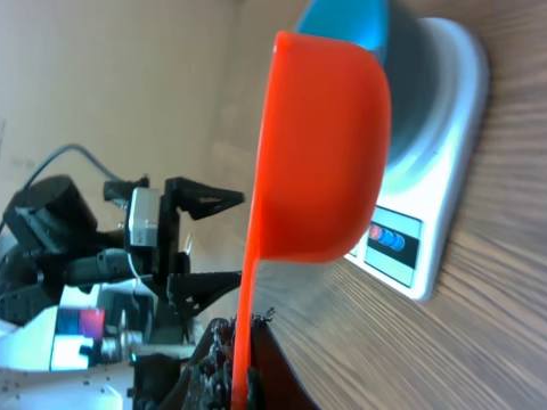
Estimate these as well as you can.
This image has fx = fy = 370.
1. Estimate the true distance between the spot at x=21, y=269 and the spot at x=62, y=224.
7.5 centimetres
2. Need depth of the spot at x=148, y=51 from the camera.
89.8 centimetres
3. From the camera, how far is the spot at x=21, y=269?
36.2 centimetres
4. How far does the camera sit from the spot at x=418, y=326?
30.0 centimetres
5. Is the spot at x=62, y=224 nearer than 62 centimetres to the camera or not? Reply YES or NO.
YES
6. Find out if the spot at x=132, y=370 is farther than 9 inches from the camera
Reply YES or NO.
YES
